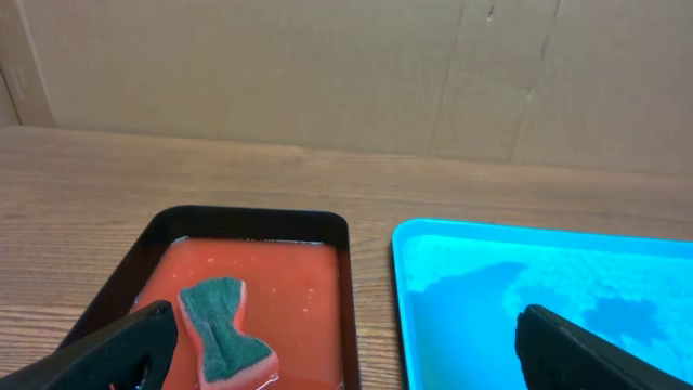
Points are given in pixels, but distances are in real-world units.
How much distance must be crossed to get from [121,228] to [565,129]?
68.2cm

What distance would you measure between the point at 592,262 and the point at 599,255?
0.075ft

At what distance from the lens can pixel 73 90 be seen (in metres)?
0.584

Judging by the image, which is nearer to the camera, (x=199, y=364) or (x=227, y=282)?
(x=199, y=364)

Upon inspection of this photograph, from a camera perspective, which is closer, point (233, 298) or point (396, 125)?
point (233, 298)

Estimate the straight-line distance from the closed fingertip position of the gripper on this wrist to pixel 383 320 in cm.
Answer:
22.4

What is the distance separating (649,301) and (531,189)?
232 millimetres

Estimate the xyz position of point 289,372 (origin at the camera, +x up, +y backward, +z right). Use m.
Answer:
(-0.126, -0.252, -0.042)

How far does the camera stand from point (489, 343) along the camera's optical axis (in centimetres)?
28.7

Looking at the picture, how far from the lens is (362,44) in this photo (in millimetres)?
546

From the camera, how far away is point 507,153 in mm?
629

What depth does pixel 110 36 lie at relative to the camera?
0.543 meters

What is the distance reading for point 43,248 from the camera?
1.125 feet

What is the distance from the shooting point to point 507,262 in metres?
0.380

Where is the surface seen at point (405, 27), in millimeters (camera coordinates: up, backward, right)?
(257, -534, 88)

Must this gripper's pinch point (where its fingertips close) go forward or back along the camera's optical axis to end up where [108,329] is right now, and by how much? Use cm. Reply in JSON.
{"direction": "back", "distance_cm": 2.2}

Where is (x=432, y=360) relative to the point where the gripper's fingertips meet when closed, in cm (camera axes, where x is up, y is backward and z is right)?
(-9.2, -17.4, 6.6)

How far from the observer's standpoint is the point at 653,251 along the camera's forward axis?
41.4 cm

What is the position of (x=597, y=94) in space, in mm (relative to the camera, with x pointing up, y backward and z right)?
(168, -577, 414)

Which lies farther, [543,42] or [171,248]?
[543,42]

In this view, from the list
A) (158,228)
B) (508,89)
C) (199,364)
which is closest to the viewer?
(199,364)

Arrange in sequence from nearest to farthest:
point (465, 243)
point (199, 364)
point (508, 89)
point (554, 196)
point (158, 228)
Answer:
point (199, 364), point (158, 228), point (465, 243), point (554, 196), point (508, 89)

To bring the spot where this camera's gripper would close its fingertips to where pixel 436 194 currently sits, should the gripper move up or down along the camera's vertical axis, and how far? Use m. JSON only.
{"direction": "up", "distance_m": 0.036}

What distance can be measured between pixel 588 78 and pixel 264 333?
0.618 metres

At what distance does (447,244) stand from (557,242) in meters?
0.136

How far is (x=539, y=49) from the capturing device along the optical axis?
546mm

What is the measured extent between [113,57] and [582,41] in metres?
0.740
